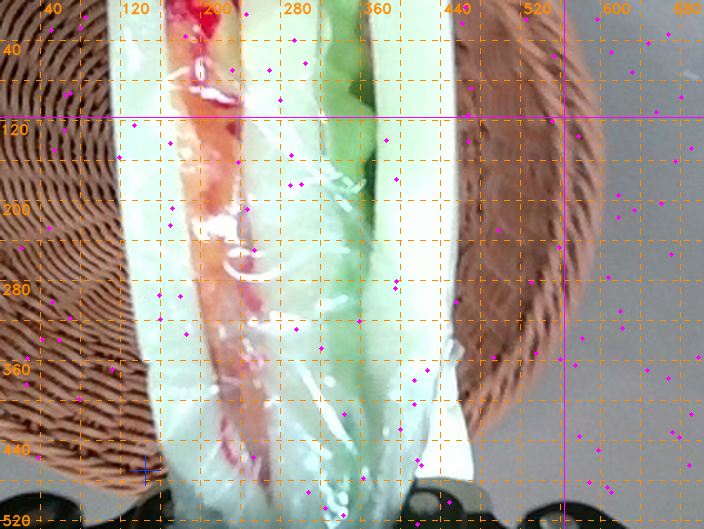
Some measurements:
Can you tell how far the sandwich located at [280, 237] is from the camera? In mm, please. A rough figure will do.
111
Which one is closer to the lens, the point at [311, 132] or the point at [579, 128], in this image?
point at [311, 132]
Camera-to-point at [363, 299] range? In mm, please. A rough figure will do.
114
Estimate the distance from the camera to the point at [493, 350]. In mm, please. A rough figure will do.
315
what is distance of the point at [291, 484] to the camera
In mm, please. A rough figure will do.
111
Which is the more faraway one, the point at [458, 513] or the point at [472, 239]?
point at [472, 239]
